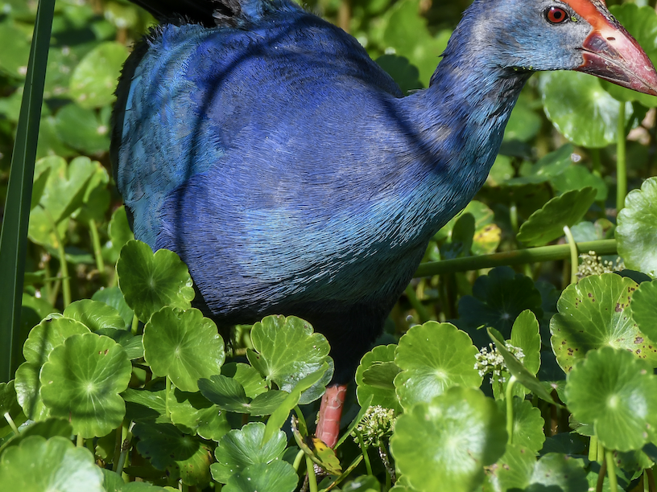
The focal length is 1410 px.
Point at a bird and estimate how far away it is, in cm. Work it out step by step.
Position in the image: (328, 138)
Edges: (120, 191), (642, 51)
Apparent size = √((642 - 120)² + (191 - 51)²) = 540 px
Actual size ≈ 23.6 cm
Depth = focal length × actual size / apparent size = 1410 × 23.6 / 540 = 61.6 cm
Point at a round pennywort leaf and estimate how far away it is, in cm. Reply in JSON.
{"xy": [619, 399], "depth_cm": 51.6}
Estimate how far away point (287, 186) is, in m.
0.599
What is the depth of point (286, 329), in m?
0.583
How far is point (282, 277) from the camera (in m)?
0.605
